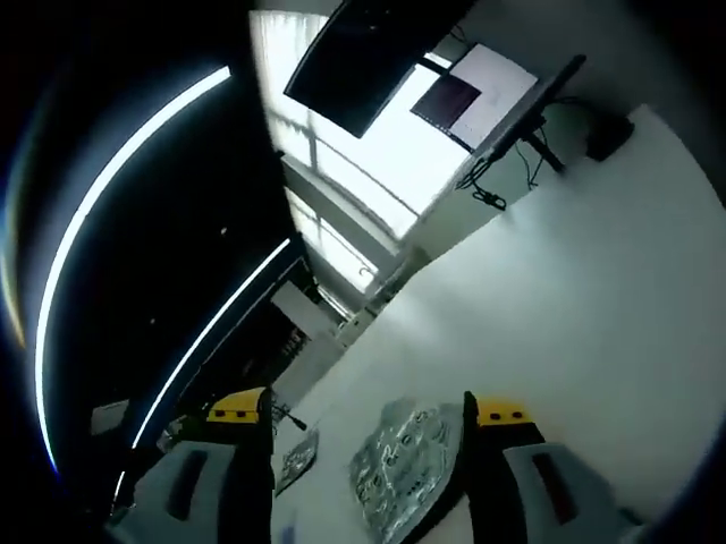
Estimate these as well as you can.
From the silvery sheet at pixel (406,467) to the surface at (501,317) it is 17 cm.
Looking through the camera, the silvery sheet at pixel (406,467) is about 15 cm away.
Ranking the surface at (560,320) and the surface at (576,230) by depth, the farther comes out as the surface at (576,230).
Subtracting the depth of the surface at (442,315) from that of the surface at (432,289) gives 20 cm.
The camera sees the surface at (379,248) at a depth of 237 cm.
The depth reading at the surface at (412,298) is 72 cm.
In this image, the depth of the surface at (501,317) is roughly 22 cm.
